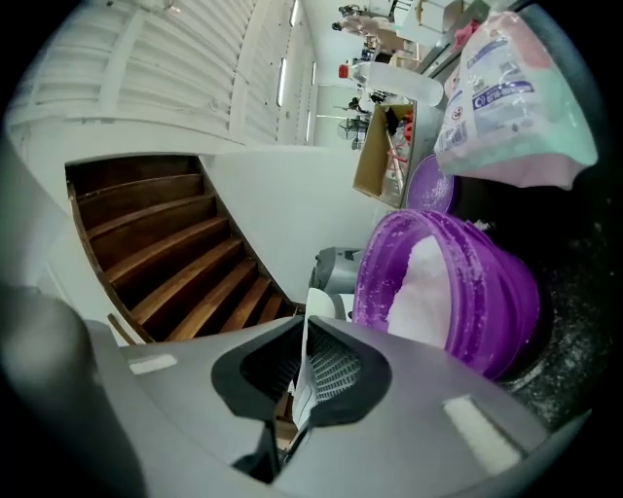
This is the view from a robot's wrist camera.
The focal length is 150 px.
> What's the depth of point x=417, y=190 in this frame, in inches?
11.6 in.
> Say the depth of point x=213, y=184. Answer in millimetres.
1358 mm.
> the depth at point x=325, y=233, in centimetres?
146.5 cm.
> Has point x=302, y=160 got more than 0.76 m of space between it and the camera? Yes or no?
Yes.
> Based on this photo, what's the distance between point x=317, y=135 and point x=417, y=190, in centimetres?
529.5 cm.
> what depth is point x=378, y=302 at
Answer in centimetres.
18.4 cm.
